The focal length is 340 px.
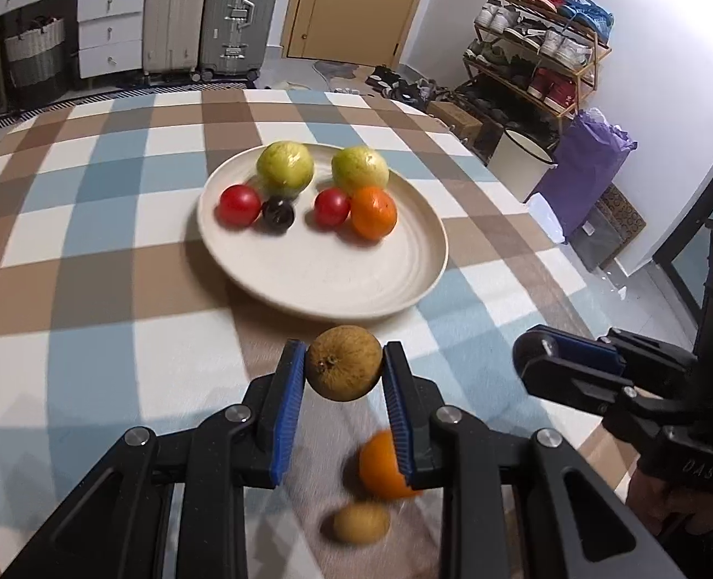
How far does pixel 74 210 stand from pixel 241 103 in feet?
1.009

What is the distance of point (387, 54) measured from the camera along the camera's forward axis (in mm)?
2362

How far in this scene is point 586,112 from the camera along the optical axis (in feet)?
3.765

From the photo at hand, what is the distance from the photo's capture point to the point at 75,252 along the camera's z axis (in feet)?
0.699

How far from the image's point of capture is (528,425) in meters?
0.241

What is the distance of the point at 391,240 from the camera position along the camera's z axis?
321 millimetres

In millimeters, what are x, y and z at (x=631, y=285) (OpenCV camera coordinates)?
(1532, 14, 1420)

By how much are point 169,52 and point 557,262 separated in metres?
2.026

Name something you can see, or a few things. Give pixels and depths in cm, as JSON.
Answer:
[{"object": "checked worktop", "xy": [79, 336], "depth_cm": 17.8}, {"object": "cream plate", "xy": [331, 281], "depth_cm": 27.3}, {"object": "brown russet fruit", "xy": [345, 363], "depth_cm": 10.9}, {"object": "small brown fruit", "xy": [361, 522], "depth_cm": 14.8}]

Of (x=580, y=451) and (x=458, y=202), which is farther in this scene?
(x=458, y=202)

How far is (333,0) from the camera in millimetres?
1790

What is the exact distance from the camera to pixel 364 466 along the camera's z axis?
174 mm

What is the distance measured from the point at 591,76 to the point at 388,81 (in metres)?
1.401

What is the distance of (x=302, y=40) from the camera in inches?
79.43

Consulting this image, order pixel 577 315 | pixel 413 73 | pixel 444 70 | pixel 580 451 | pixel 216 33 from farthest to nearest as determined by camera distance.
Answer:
pixel 413 73, pixel 444 70, pixel 216 33, pixel 577 315, pixel 580 451

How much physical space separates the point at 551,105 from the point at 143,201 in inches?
67.90

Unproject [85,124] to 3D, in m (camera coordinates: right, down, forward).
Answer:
(-0.382, -0.224, 0.316)

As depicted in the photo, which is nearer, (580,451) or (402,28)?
(580,451)
